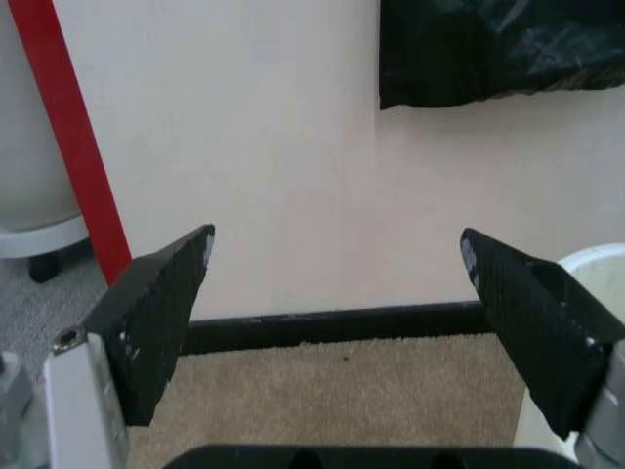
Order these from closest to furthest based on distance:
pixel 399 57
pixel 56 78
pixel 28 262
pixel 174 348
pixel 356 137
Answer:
1. pixel 174 348
2. pixel 399 57
3. pixel 356 137
4. pixel 56 78
5. pixel 28 262

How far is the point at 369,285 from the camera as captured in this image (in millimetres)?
523

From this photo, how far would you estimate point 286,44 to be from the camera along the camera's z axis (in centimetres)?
38.4

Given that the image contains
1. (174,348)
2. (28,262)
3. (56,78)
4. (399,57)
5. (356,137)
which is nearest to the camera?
(174,348)

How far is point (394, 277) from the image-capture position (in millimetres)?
516

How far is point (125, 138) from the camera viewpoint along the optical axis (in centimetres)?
42.9

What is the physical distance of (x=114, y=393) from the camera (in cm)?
7.3

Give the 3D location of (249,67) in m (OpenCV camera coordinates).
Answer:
(-0.079, -0.158, 0.395)

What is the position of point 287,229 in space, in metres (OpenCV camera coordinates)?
(-0.037, -0.008, 0.484)

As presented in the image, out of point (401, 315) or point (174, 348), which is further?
point (401, 315)

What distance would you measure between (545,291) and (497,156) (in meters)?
0.409

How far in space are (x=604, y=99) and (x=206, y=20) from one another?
1.656 ft

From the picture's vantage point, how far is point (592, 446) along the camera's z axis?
0.240ft

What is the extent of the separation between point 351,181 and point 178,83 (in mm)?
248

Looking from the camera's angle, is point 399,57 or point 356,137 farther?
point 356,137

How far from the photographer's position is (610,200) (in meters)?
0.459

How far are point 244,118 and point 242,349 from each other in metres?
0.304

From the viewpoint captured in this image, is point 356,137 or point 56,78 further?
point 56,78

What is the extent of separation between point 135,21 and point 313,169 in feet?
0.843

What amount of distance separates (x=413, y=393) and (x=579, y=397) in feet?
1.472

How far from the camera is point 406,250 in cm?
49.6

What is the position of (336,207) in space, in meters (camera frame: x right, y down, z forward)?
(0.036, -0.032, 0.469)

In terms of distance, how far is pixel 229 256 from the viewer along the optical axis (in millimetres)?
503
